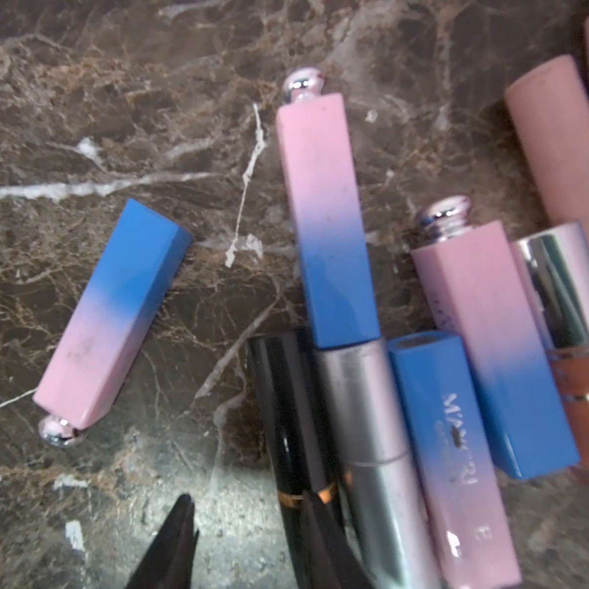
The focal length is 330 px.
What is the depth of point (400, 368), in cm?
9.9
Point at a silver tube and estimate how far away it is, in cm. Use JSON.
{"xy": [385, 499], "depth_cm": 9.7}
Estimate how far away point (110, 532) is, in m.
0.126
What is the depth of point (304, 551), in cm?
9.4
